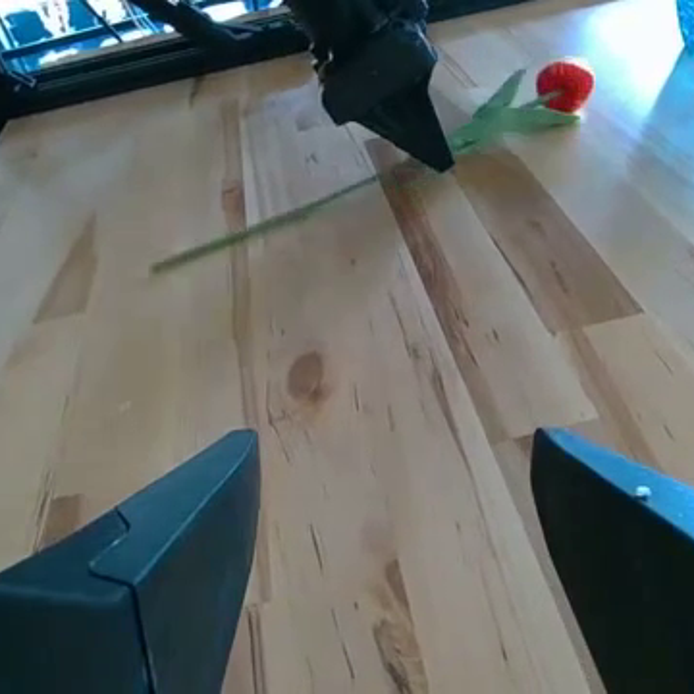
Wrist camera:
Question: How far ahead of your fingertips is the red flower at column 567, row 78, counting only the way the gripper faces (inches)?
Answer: 14.0 in

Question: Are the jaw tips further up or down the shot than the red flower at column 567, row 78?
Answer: down

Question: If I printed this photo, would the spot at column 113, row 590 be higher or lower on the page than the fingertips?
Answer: lower

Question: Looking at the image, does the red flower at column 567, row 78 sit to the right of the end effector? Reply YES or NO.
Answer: YES

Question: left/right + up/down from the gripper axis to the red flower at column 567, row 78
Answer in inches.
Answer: right: 5.3 in, up: 3.1 in

